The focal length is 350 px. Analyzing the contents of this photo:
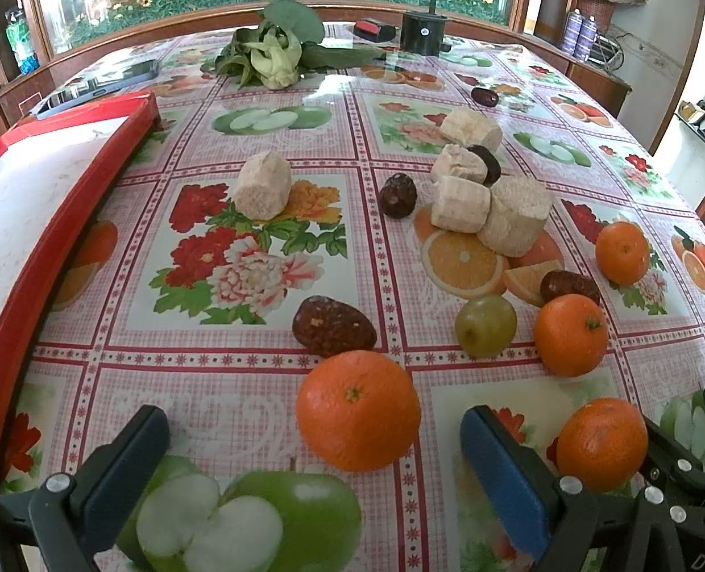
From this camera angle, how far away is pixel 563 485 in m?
0.06

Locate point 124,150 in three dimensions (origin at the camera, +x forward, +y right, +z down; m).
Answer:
(0.174, -0.140, -0.089)

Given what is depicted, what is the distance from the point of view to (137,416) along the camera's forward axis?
8.6 centimetres

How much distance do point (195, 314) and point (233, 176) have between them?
0.09 metres

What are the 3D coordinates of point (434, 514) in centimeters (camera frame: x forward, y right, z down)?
(9.2, 2.8, 7.2)

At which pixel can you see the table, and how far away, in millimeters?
[228,388], 112 millimeters

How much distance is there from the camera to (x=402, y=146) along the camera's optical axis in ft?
0.70

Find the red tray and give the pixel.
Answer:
(29, 280)

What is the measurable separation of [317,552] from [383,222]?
0.14 meters

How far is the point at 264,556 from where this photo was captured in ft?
0.26

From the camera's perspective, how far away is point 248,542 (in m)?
0.08

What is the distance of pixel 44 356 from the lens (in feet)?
0.35

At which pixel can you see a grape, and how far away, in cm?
(485, 326), 11.8 cm

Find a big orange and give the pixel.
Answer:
[357, 409]

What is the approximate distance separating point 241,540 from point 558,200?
0.829 ft

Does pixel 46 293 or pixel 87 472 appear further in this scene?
pixel 46 293

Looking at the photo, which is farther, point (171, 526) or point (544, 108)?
point (544, 108)

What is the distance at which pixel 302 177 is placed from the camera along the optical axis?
186mm

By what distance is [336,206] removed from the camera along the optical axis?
17.3cm

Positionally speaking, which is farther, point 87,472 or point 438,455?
point 438,455

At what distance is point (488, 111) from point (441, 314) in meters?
0.25
